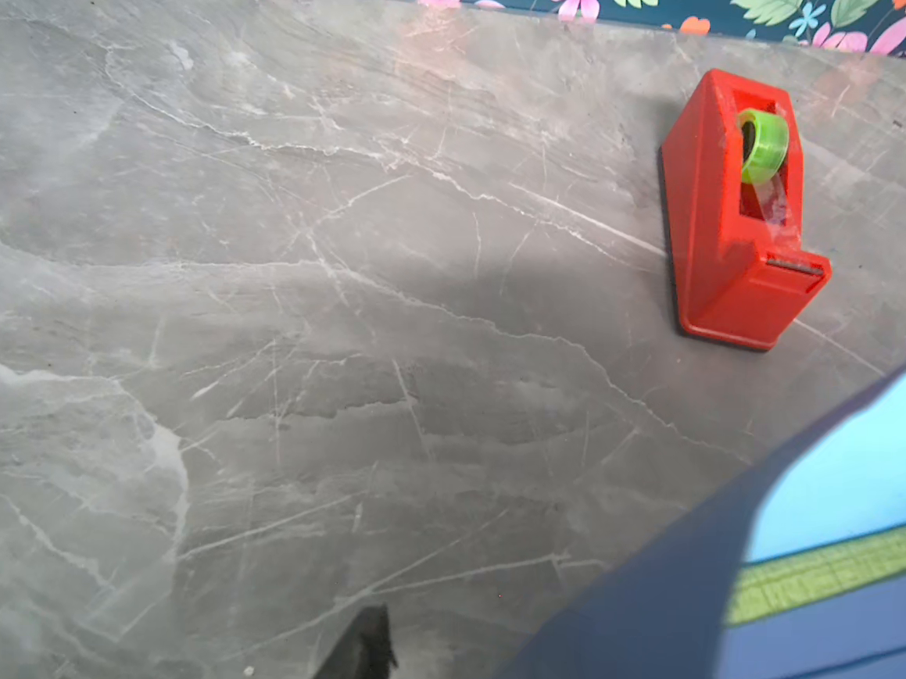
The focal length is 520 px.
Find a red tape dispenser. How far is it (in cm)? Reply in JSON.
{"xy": [747, 276], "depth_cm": 26.8}
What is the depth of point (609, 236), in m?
0.336
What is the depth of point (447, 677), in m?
0.204
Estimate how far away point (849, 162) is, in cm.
44.7
